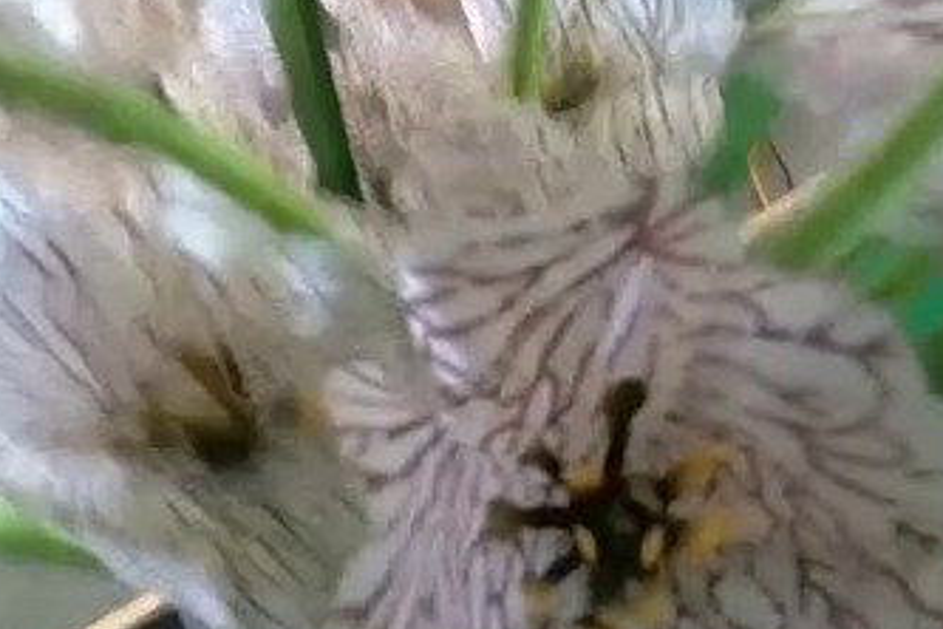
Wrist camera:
- whats the distance to the flower @ x=678, y=483 from the gripper fingers
Report lengths in centimetres.
- Approx. 4 centimeters.
